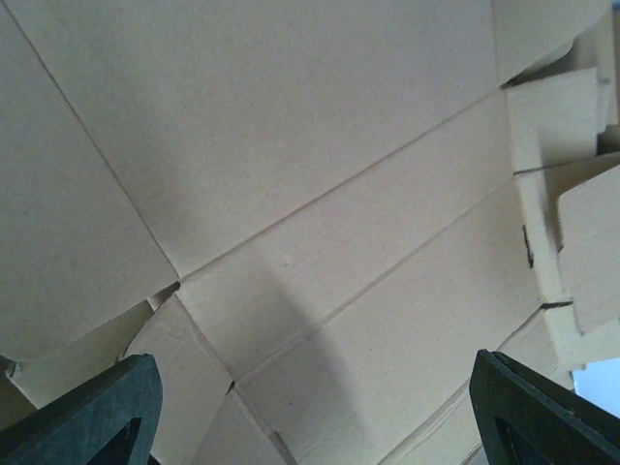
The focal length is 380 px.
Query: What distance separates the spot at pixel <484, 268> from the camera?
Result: 21.5 centimetres
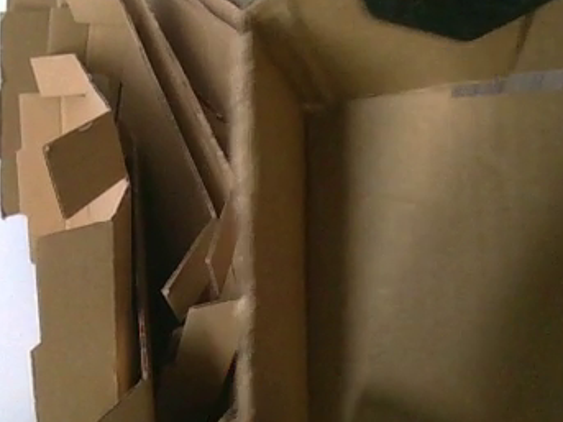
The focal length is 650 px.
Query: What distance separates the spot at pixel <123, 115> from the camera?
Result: 42.4 centimetres
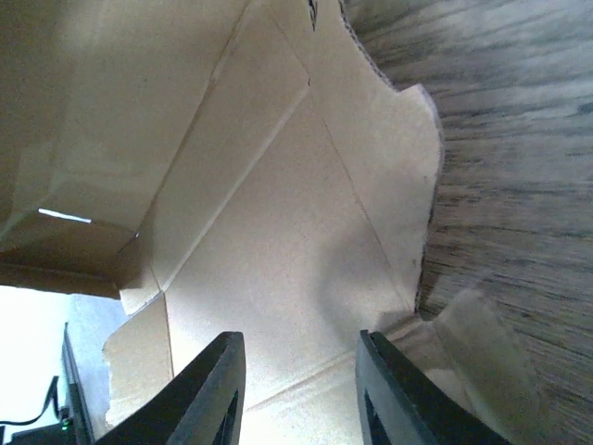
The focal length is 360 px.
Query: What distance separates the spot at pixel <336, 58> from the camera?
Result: 11.5 centimetres
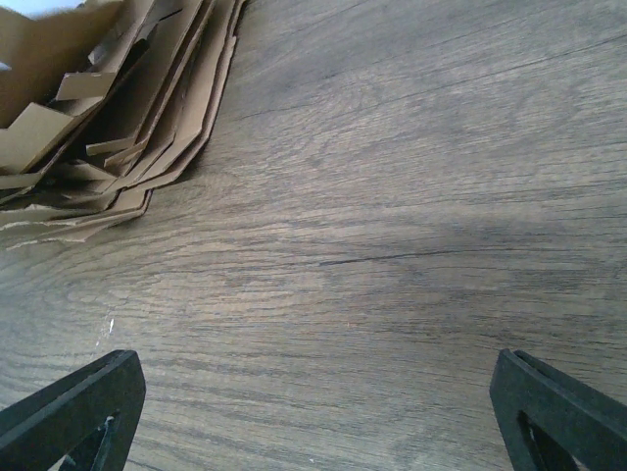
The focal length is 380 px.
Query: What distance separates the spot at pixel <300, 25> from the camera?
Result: 35.1 centimetres
